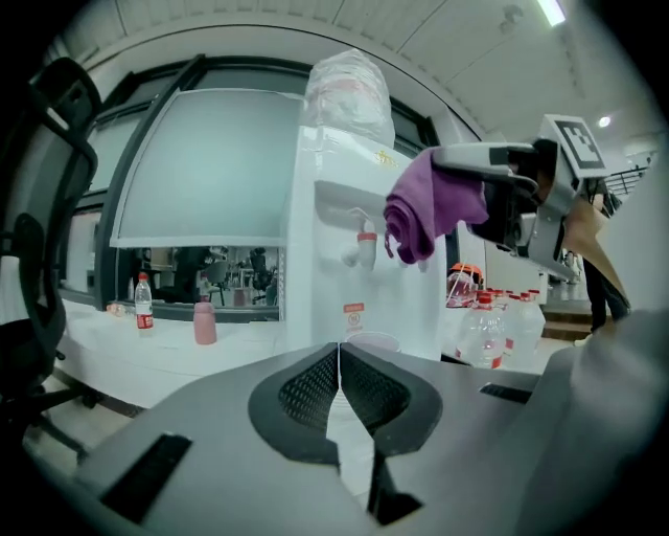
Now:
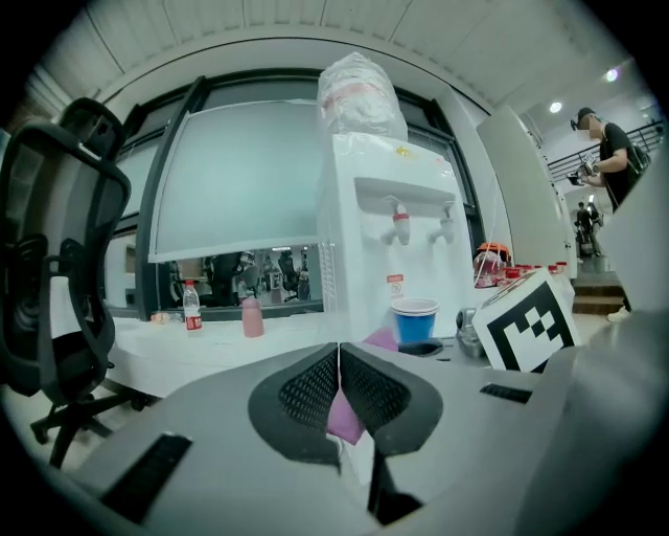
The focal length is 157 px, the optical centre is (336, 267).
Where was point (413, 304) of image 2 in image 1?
[372, 338]
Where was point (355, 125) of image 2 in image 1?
[336, 121]
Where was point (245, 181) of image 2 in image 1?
[220, 170]
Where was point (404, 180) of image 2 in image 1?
[377, 191]
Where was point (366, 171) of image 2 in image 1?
[332, 174]
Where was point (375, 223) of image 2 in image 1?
[336, 238]
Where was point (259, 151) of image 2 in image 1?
[241, 140]
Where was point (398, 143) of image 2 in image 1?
[379, 148]
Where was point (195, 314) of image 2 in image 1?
[147, 312]
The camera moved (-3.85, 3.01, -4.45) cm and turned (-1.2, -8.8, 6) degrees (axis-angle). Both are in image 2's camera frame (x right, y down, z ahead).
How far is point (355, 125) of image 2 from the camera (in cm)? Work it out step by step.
Same point in image 1: (336, 121)
Lens distortion: too large to triangulate
Depth ≈ 28.8 cm
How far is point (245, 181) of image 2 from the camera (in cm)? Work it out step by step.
Same point in image 1: (220, 170)
Lens distortion: too large to triangulate
Depth ≈ 81.4 cm
